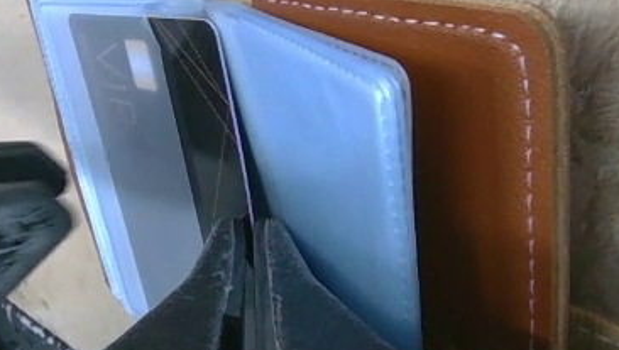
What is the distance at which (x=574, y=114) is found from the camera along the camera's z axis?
96 mm

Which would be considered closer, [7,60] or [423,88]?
[423,88]

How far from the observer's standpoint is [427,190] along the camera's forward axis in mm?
106

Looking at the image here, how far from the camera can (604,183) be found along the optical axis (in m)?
0.097

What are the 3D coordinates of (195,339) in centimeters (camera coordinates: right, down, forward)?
(-1.3, 1.9, 8.5)

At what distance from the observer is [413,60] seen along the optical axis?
0.319 feet

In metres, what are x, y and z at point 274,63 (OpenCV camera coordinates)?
(-0.006, -0.017, 0.114)

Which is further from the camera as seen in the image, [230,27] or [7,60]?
[7,60]

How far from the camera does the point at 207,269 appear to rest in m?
0.111

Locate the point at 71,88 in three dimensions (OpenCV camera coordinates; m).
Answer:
(-0.057, -0.021, 0.173)

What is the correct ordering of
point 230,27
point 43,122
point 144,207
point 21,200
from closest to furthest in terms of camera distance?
1. point 230,27
2. point 21,200
3. point 144,207
4. point 43,122

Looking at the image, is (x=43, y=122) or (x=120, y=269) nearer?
(x=120, y=269)

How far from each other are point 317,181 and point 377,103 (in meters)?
0.026

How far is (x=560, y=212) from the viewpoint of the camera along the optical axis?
0.095 m

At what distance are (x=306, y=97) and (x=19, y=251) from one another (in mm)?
75

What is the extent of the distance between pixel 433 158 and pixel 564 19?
0.080 ft

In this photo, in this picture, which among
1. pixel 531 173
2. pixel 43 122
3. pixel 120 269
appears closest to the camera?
pixel 531 173

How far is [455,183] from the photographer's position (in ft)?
0.332

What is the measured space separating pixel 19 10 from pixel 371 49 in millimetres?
151

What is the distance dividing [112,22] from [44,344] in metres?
0.241

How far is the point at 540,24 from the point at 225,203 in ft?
0.259

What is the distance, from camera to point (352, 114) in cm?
9.9

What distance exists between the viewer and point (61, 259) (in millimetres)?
280
